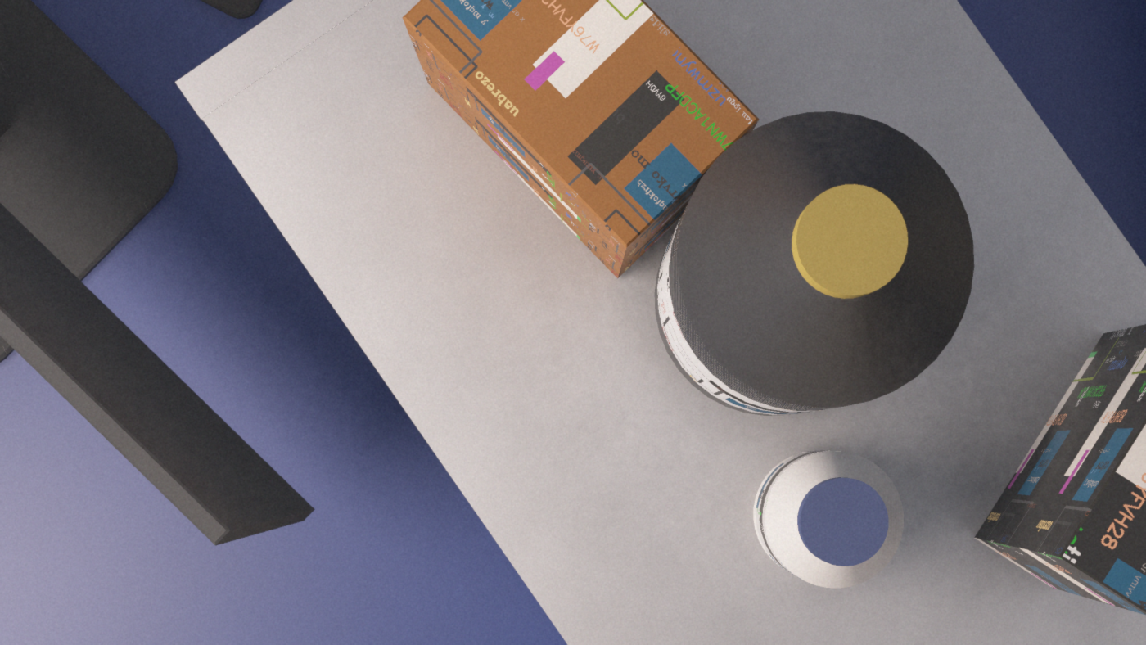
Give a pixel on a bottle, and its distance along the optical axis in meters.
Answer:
[828, 517], 0.970 meters

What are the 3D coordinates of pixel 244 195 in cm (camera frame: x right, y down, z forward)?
(-17.4, -6.7, 151.4)

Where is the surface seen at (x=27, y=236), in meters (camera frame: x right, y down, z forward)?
(-0.265, -0.042, 1.391)

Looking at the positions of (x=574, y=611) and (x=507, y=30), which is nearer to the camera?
(x=507, y=30)

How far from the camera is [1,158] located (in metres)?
1.505

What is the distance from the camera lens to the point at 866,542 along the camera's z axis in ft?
3.180

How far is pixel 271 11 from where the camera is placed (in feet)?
4.982

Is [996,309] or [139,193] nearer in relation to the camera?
[996,309]

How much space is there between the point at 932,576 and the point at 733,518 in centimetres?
7.8

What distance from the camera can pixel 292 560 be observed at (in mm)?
1506

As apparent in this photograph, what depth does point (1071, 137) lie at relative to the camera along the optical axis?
1.516 meters

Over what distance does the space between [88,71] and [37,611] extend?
0.936ft

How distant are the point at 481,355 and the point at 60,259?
0.486 m

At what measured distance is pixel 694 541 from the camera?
1.077 meters

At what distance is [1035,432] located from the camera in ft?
3.538

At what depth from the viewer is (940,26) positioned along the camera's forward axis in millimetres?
1085

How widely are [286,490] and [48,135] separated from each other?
260 mm

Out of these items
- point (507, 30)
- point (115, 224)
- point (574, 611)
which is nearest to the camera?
point (507, 30)
